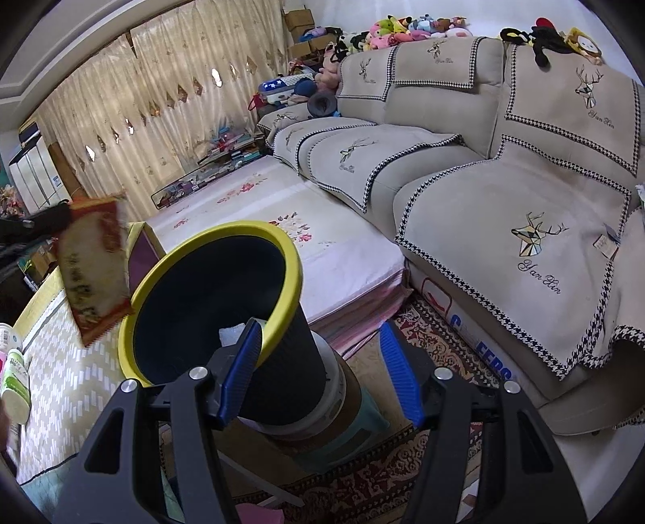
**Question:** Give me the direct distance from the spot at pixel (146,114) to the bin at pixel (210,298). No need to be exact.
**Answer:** 286 centimeters

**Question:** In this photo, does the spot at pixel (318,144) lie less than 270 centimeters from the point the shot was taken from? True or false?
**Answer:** true

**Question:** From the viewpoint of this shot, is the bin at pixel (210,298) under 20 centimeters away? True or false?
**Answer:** false

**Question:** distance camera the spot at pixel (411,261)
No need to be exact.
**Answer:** 83 centimeters

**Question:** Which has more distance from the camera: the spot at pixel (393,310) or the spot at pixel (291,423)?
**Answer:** the spot at pixel (393,310)

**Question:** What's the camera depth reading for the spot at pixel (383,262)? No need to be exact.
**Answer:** 86 centimeters

